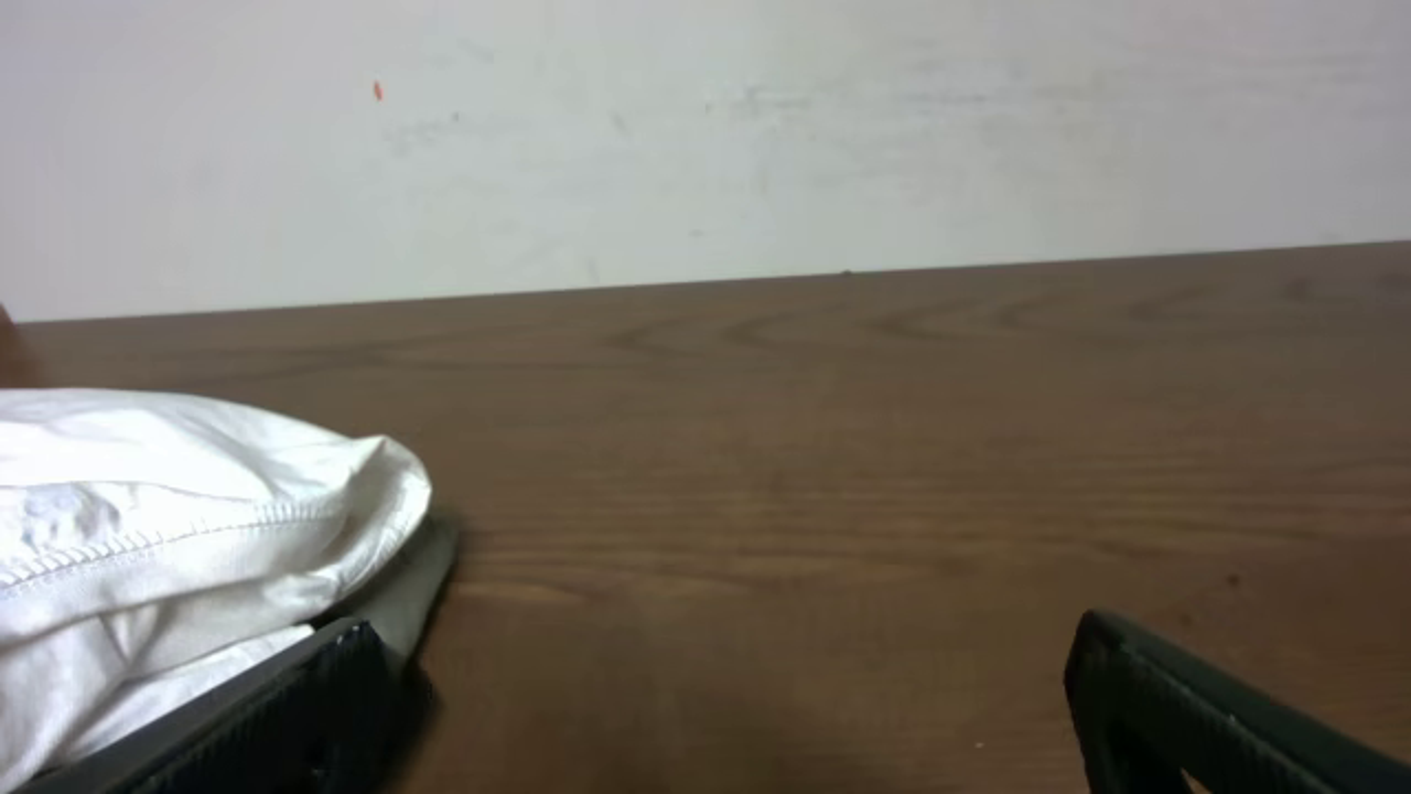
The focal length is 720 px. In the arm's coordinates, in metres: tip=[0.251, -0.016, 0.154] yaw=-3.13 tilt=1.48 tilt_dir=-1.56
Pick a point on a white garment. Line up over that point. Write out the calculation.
White garment: at (203, 517)
Going straight down, the gripper lands: below the picture
Gap right in the picture ≈ -0.150 m
Gap up in the picture ≈ 0.096 m
Picture right, in the arm's axes = (cos(yaw), sin(yaw)) = (cos(-3.13), sin(-3.13)) = (-1.000, -0.012)
Picture up, in the arm's axes = (-sin(yaw), cos(yaw)) = (0.012, -1.000)
Move = gap right × picture right + gap up × picture up = -0.150 × (-1.000, -0.012) + 0.096 × (0.012, -1.000) = (0.151, -0.094) m
Goal = tip + move = (0.251, -0.016) + (0.151, -0.094) = (0.402, -0.110) m
Distance to move = √(0.151² + (-0.094)²) = 0.178 m
Lined up before moving (within 0.02 m)? 0.178 ≥ 0.02, so no
